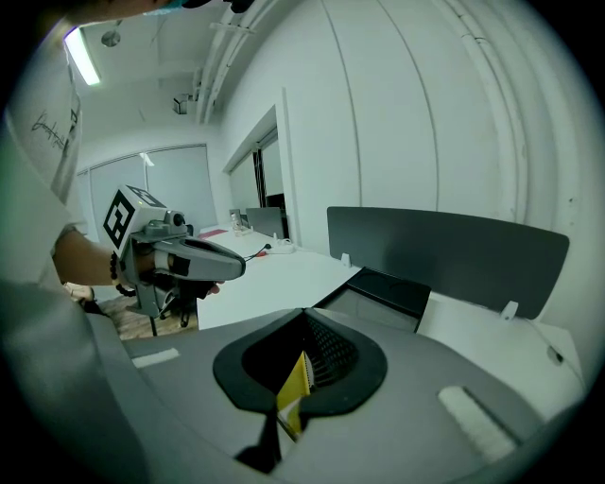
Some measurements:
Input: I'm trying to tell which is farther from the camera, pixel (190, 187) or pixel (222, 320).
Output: Pixel (190, 187)
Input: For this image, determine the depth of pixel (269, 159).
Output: Approximately 139.8 cm
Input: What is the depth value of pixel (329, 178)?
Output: Approximately 68.3 cm
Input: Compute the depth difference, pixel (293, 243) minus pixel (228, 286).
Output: Approximately 50.5 cm
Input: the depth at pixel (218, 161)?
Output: Approximately 235.8 cm
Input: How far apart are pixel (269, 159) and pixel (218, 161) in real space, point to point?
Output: Approximately 176.0 cm
